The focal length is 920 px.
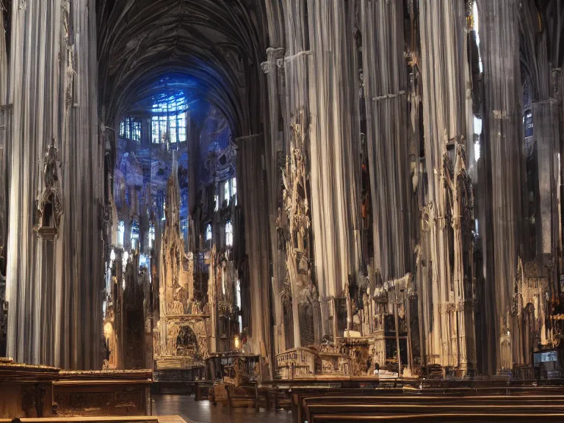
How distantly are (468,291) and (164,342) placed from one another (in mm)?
24363

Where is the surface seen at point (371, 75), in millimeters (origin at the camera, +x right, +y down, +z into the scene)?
(2629, -4015, 27136)

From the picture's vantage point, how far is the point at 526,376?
2168 centimetres

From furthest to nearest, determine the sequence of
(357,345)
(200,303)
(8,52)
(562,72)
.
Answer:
(200,303), (562,72), (8,52), (357,345)

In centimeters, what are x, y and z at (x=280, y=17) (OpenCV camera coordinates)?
(-4, -746, 3550)

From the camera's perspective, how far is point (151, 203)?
2195 inches

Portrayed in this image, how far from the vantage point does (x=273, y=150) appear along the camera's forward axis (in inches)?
1429

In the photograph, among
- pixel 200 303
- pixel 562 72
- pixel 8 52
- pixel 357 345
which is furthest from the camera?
pixel 200 303

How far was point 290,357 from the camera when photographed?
84.5 ft

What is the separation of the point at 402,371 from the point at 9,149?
1067 centimetres

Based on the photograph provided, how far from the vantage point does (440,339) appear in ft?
70.1

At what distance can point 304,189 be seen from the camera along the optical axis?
86.9 ft

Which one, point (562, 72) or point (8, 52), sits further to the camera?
point (562, 72)

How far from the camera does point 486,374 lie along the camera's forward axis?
2142 centimetres

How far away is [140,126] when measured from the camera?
58.0 m

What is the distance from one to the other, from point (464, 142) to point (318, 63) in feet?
21.4

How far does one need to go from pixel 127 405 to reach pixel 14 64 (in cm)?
1042

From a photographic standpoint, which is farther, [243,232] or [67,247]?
[243,232]

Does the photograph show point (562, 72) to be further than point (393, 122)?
Yes

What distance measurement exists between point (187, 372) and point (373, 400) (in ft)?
115

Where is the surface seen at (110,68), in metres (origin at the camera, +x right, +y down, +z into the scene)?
(-8.55, -7.13, 46.47)

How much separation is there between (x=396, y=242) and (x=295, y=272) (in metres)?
3.16

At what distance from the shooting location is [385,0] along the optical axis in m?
26.4
